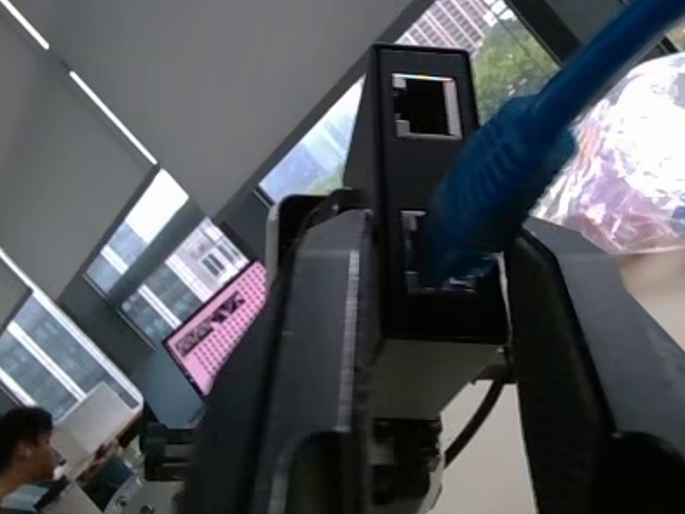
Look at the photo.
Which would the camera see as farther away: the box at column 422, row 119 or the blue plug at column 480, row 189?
The box.

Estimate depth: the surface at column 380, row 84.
Approx. 11.6 cm.

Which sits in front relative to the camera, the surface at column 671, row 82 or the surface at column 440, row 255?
The surface at column 440, row 255.

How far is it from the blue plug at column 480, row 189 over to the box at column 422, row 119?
Approx. 3.9 cm.

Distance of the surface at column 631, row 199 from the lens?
Approx. 55.5 cm.

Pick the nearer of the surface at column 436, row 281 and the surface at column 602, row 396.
The surface at column 602, row 396.

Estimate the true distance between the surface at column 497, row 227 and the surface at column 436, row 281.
Approx. 1.7 cm.

